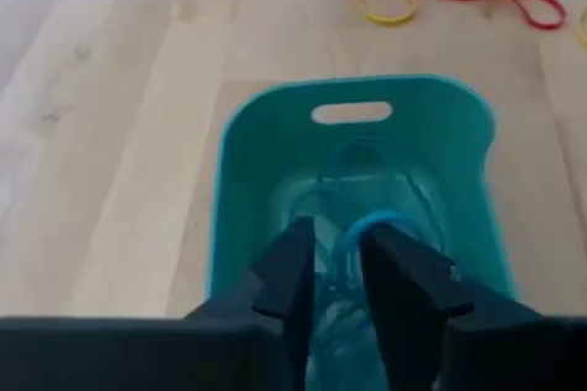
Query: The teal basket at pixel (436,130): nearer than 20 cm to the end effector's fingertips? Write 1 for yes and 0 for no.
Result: 1
